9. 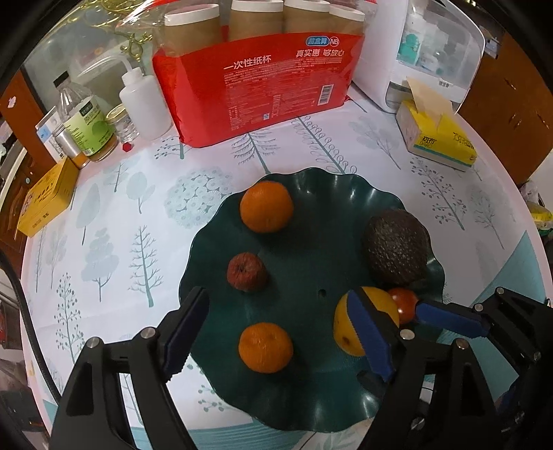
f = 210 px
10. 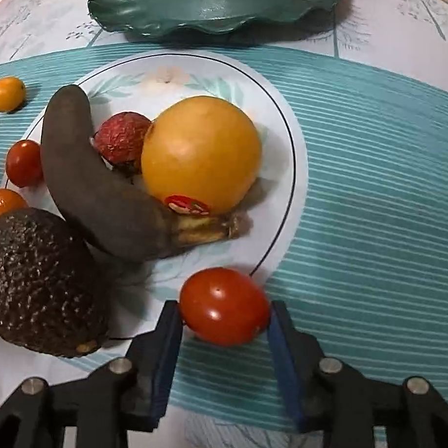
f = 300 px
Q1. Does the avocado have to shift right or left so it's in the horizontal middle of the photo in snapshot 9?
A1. left

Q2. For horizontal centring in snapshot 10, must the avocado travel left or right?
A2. right

